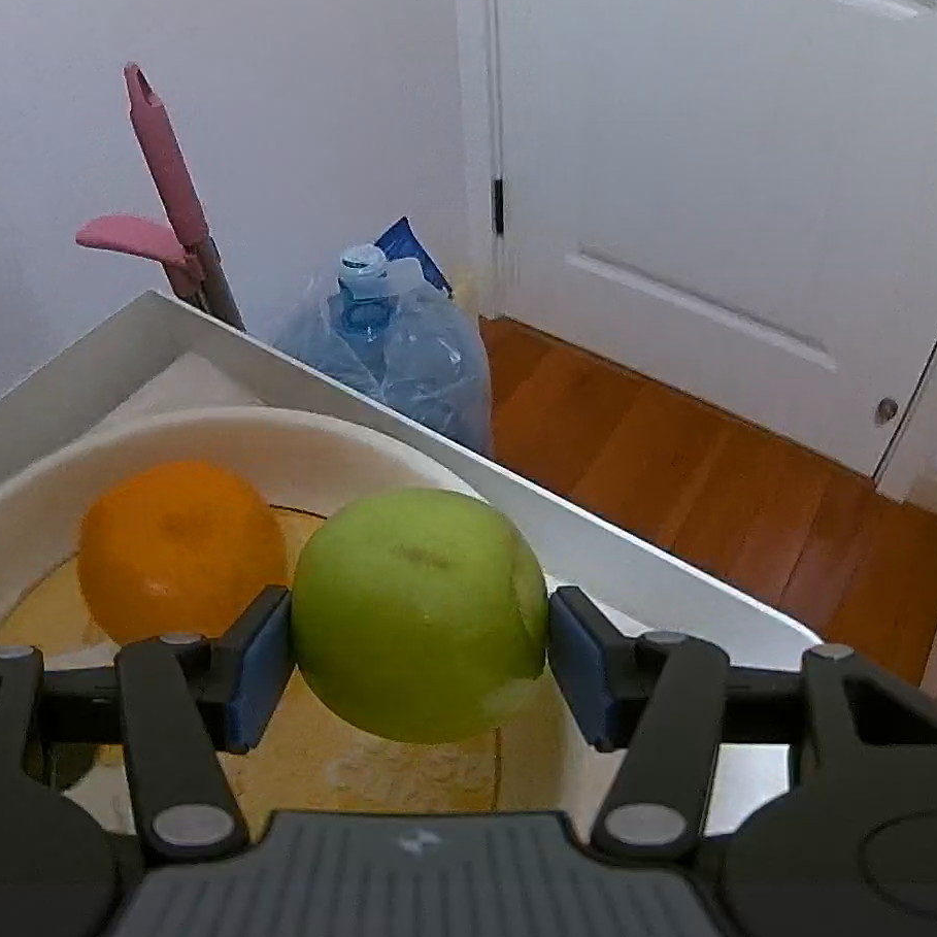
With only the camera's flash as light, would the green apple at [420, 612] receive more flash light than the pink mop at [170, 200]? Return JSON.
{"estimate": "yes"}
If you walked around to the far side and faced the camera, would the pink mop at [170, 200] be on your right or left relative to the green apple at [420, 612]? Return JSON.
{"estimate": "right"}
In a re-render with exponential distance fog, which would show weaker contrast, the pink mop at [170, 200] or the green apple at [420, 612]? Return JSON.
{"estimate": "the pink mop"}
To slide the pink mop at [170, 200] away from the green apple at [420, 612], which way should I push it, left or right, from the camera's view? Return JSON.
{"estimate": "left"}
